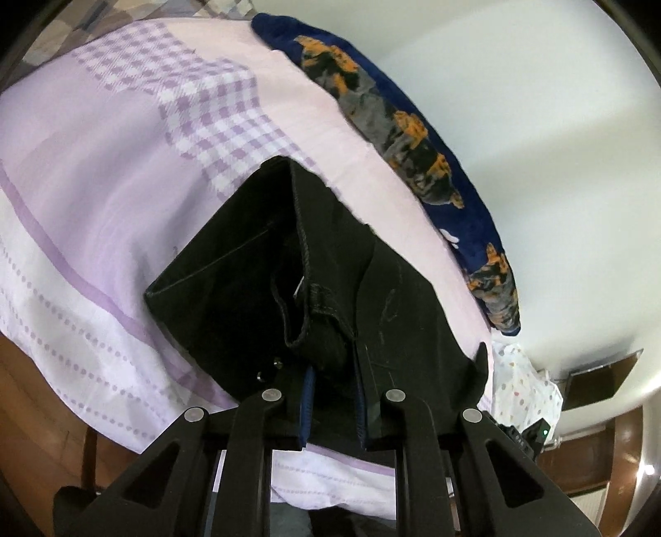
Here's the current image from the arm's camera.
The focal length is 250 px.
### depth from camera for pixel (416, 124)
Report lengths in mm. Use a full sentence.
Relative to the camera, pixel (416, 124) sits at a depth of 386 mm.

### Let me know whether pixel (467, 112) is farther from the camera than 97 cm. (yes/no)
No.

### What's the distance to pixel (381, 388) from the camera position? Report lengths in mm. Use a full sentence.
Along the camera's viewing axis, pixel (381, 388) is 79 mm out.

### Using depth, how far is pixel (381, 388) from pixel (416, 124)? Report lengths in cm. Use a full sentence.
Pixel (416, 124) lies at a distance from pixel (381, 388) of about 46.5 cm.

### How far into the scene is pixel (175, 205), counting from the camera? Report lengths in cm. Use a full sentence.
Looking through the camera, pixel (175, 205) is about 15.3 cm away.

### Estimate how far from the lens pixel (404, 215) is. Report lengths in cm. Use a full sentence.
The camera is separated from pixel (404, 215) by 42.8 cm.

